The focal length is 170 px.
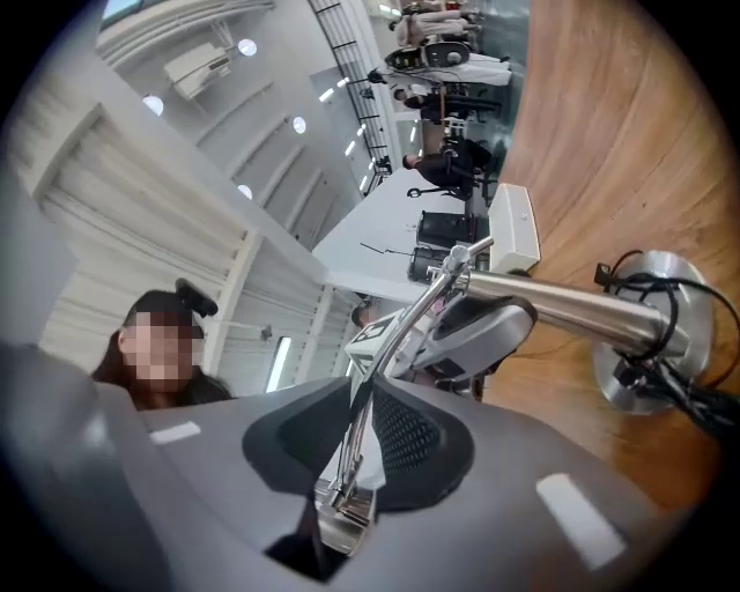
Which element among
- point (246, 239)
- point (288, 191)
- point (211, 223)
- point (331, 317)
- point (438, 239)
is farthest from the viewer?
point (288, 191)

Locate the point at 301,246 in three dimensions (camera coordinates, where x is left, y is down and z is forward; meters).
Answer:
(0.870, -0.585, 2.188)

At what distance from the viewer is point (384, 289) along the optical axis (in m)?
2.58

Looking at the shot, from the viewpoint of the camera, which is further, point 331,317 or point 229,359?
point 331,317

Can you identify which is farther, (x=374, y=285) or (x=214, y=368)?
(x=374, y=285)

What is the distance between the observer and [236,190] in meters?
1.19

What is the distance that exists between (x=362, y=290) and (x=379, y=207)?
231.8 cm

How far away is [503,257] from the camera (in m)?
0.36

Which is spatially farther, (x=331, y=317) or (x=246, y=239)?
(x=331, y=317)

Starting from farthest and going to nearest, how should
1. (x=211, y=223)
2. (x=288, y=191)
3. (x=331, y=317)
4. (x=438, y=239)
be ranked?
(x=288, y=191) → (x=331, y=317) → (x=438, y=239) → (x=211, y=223)

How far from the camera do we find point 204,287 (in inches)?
52.00

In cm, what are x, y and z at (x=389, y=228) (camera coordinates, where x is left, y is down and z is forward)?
(-45.1, -129.7, 347.0)

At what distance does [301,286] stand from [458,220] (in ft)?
9.63

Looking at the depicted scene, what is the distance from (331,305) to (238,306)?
2.10m

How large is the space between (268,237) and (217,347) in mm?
1253

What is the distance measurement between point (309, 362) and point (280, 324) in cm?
109.5

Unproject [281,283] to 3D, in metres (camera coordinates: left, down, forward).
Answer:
(1.209, -0.103, 2.323)

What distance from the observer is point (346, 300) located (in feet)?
13.42

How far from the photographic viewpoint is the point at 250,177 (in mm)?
4120

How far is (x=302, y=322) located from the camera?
2.97 m

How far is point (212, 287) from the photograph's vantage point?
1.40 metres

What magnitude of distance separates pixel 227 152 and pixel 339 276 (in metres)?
4.78

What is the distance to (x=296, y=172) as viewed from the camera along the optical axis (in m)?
5.61
